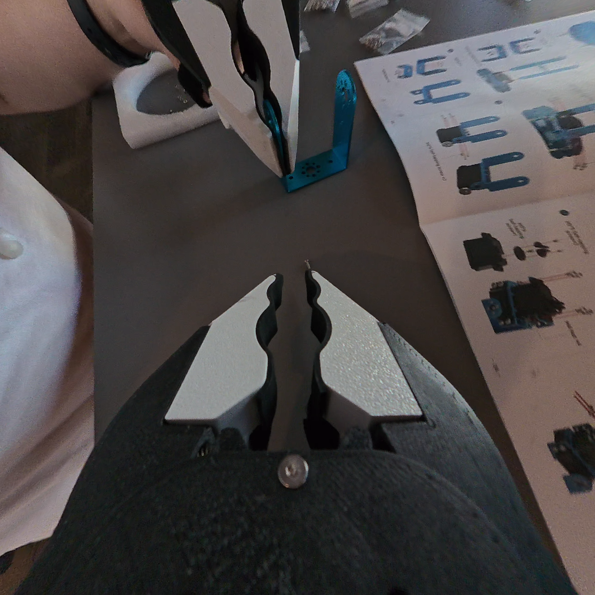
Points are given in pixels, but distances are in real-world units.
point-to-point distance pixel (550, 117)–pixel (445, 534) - 287 mm
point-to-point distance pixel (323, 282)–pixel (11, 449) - 226 mm
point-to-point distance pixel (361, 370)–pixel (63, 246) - 253 mm
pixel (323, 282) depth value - 122 mm
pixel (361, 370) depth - 77 mm
